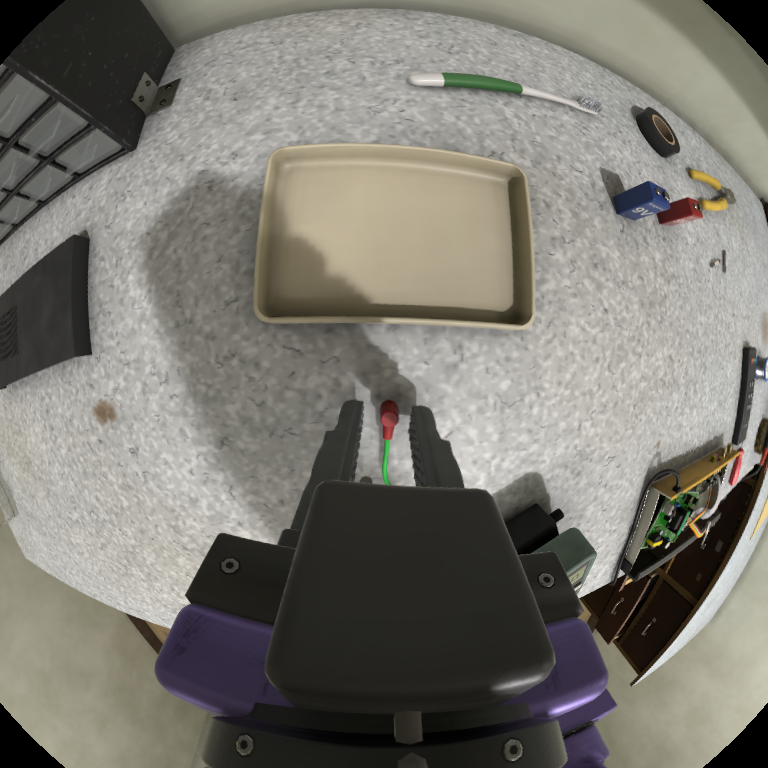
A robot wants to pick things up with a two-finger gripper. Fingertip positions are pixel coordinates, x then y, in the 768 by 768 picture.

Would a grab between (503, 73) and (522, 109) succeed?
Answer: Yes

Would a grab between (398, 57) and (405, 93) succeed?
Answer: No

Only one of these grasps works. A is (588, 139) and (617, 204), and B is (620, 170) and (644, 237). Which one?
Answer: B

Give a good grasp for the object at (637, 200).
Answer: [[632, 183], [641, 225]]

